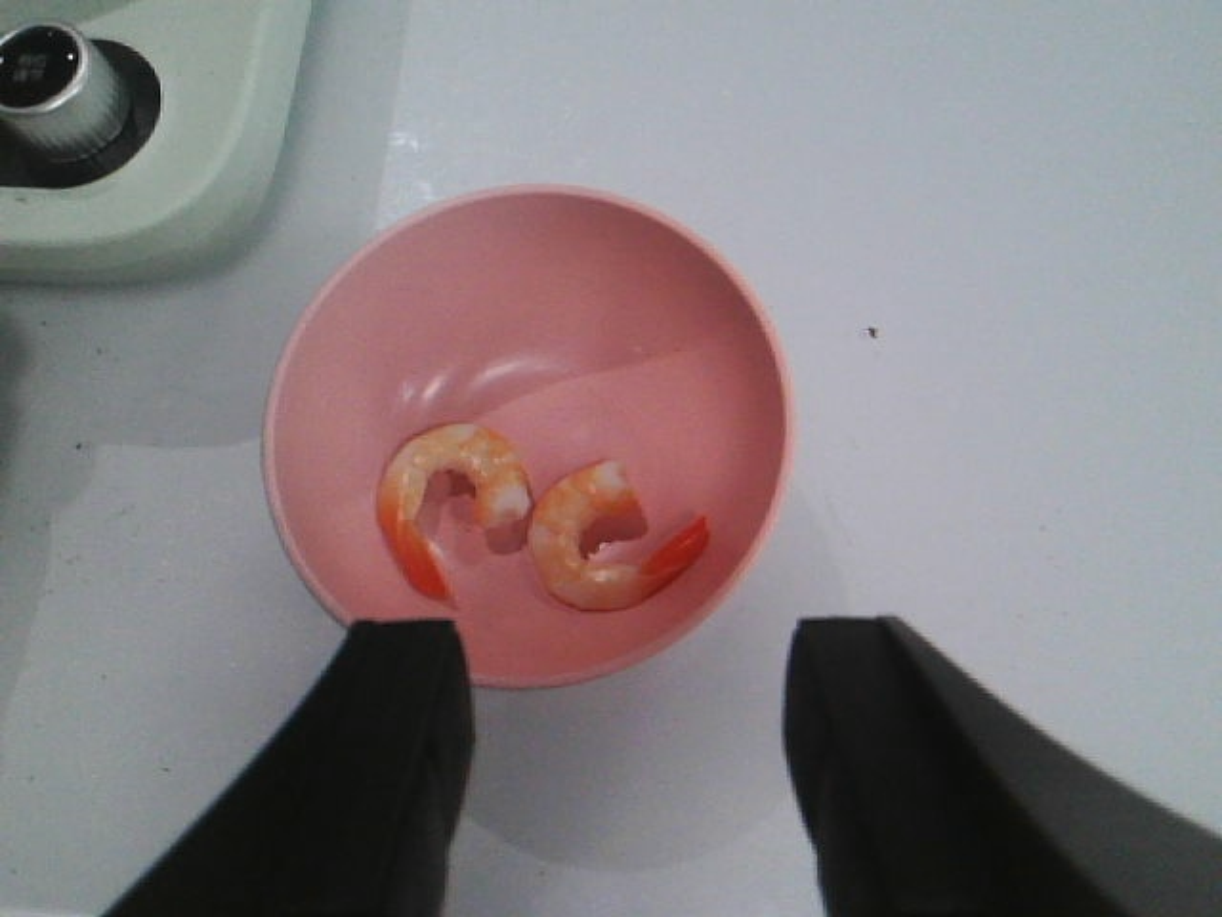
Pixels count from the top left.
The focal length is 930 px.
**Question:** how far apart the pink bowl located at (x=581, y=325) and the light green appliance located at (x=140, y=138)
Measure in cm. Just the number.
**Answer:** 13.5

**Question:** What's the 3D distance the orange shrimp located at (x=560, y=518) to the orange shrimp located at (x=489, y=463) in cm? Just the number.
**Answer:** 2.8

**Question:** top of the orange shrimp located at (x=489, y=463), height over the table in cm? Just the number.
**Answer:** 2.0

